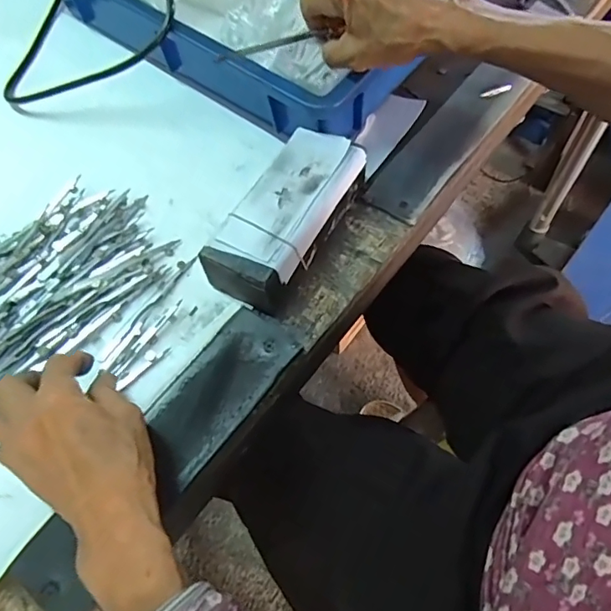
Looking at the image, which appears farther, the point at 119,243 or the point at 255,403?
the point at 119,243

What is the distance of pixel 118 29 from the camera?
582 mm

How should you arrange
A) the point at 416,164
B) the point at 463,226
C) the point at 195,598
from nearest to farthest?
the point at 195,598
the point at 416,164
the point at 463,226

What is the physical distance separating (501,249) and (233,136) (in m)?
0.902

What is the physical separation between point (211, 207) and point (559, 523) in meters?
0.347

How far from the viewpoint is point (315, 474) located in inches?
16.89

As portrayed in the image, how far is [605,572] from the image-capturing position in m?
0.255

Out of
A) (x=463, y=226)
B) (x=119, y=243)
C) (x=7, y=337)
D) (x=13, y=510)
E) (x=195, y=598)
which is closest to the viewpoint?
(x=195, y=598)

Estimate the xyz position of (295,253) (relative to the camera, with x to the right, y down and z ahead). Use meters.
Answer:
(-0.007, -0.038, 0.363)

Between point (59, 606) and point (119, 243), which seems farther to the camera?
point (119, 243)

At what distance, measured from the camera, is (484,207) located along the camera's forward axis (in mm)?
1278

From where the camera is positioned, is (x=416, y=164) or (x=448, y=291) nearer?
(x=416, y=164)

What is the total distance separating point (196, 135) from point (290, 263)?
21.3 cm

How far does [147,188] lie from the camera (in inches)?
17.85

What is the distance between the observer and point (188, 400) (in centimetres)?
33.4

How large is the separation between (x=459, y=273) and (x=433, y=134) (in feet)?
0.586

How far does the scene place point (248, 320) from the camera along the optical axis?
0.366 meters

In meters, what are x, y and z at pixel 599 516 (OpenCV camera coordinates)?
(0.161, 0.115, 0.274)

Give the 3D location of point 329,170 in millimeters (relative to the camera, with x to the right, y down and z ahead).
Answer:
(18, -104, 385)

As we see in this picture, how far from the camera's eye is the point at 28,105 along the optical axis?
531mm

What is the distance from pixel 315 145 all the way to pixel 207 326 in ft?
0.554

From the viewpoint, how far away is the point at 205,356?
1.149ft

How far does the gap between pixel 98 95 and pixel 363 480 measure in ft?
1.578
